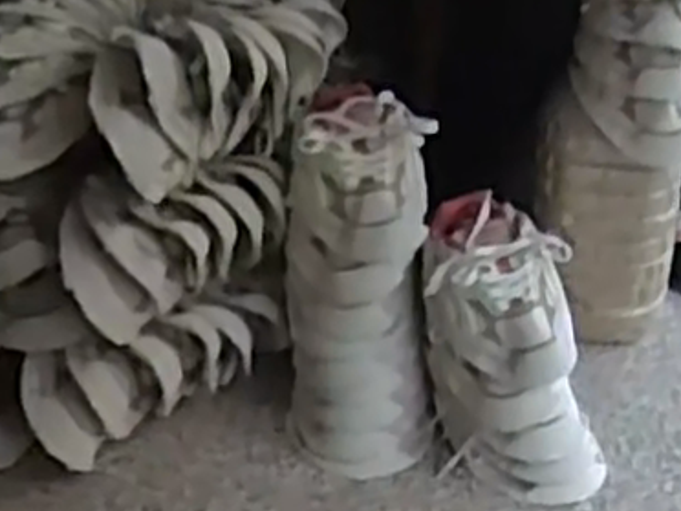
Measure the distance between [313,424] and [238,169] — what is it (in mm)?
285

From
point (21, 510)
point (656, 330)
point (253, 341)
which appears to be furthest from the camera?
point (656, 330)

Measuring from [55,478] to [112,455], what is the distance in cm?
6.1

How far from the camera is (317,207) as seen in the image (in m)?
1.314

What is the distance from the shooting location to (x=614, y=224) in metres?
1.448

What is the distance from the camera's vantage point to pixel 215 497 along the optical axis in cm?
126.5

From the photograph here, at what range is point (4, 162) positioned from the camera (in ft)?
4.097

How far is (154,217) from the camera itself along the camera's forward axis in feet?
4.239

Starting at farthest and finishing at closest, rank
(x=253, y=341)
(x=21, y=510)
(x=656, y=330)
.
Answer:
(x=656, y=330), (x=253, y=341), (x=21, y=510)

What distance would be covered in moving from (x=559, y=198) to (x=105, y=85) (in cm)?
53.8

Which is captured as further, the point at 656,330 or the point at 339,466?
the point at 656,330

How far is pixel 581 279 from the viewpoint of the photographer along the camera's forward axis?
1488mm

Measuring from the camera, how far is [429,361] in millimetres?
1350

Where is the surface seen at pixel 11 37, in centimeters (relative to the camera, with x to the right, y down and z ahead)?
(-32.4, -21.8, 131.2)

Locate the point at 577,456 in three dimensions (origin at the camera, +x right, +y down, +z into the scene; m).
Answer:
(0.248, 0.213, 1.280)

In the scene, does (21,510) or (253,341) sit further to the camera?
(253,341)

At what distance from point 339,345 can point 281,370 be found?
0.368 feet

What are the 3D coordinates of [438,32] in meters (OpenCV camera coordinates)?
(0.135, -0.307, 1.706)

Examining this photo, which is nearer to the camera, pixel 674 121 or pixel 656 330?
pixel 674 121

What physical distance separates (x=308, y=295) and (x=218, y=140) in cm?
18.6

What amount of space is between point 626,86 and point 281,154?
0.391 m

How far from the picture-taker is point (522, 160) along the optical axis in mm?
1650

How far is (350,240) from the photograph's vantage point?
1.291m
